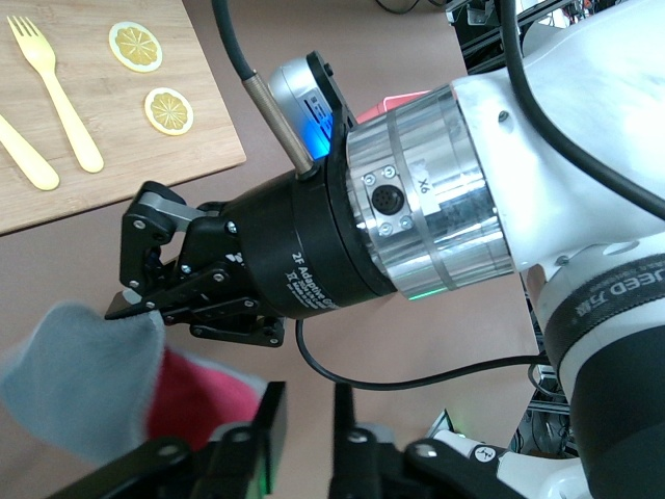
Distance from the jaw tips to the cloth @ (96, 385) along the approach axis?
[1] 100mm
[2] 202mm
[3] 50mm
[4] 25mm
[1] 100mm

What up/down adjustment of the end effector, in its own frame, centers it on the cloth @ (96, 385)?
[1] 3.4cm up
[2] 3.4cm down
[2] 3.4cm down

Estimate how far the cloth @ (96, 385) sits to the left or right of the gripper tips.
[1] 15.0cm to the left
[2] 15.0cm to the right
[1] 15.0cm to the left

